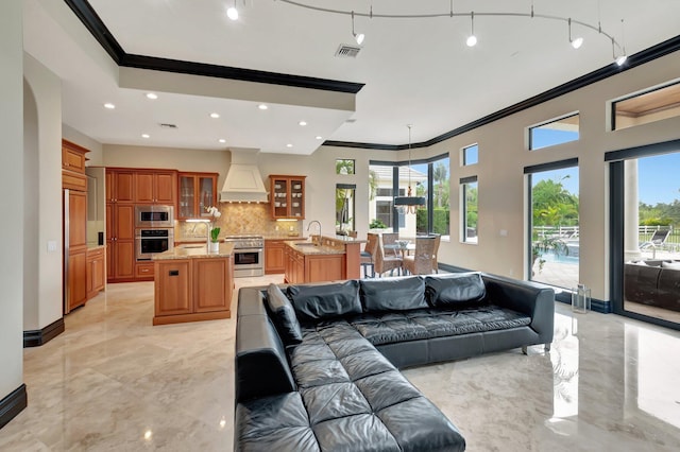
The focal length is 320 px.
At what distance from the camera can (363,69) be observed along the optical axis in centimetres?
445

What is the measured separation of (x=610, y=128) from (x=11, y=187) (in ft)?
22.1

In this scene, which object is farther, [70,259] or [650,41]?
[70,259]

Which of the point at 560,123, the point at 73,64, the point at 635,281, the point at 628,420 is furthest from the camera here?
the point at 560,123

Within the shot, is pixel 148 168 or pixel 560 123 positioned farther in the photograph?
pixel 148 168

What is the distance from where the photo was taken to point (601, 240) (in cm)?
473

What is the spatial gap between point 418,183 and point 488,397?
7.65 metres

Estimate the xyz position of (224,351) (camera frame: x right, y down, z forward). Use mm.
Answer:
(-1249, 1364, 3477)

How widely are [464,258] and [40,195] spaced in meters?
7.64

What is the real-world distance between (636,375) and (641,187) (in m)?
2.83

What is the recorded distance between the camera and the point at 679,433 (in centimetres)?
212

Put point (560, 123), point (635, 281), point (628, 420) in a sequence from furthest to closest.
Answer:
1. point (560, 123)
2. point (635, 281)
3. point (628, 420)

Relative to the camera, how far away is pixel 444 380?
281 centimetres

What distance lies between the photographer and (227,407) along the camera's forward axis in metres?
2.45

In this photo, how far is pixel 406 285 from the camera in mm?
3441

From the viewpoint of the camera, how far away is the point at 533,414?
7.61 ft

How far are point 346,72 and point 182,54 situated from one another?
6.99ft

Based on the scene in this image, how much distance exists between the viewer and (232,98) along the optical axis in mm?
4473

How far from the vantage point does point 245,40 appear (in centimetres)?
369

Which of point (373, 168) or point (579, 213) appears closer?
point (579, 213)

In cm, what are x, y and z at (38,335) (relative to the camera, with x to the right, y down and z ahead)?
(-338, 124, 361)

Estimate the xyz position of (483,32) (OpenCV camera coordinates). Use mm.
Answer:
(1599, -2154, 3564)

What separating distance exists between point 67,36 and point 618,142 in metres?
6.60
